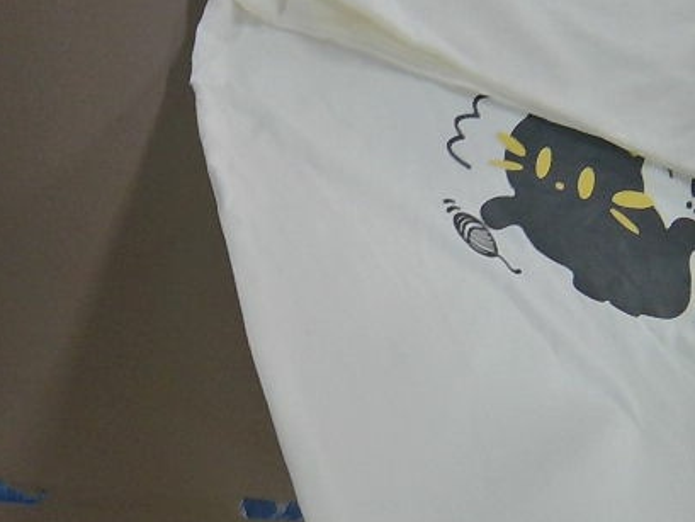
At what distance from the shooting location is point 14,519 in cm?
35.3

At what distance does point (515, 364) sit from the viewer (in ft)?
1.372

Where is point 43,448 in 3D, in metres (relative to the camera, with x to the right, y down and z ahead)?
(-0.145, 0.089, 0.362)

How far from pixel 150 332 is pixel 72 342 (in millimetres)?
38

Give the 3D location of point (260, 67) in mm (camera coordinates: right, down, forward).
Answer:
(-46, -102, 423)

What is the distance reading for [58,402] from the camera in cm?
36.8

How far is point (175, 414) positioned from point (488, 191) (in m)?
0.211

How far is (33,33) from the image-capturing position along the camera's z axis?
0.385 m

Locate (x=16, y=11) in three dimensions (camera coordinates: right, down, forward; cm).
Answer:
(-16.2, -12.2, 38.4)

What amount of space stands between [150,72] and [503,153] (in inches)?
7.87

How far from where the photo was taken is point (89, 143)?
1.274 feet

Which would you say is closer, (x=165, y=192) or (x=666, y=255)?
(x=165, y=192)

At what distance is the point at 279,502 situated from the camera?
39.7 cm

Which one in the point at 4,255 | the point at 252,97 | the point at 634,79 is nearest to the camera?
the point at 4,255

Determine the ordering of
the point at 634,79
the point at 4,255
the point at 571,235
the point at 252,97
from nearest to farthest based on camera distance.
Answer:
the point at 4,255, the point at 252,97, the point at 571,235, the point at 634,79

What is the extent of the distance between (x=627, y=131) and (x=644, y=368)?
0.460 ft

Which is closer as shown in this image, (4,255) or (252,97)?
(4,255)

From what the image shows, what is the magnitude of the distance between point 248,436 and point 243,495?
3.0cm

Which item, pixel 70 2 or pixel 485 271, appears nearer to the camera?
pixel 70 2

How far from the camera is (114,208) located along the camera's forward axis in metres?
0.389

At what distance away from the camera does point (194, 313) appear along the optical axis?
0.395m

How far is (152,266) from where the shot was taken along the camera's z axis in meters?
0.391

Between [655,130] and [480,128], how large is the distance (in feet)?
0.385
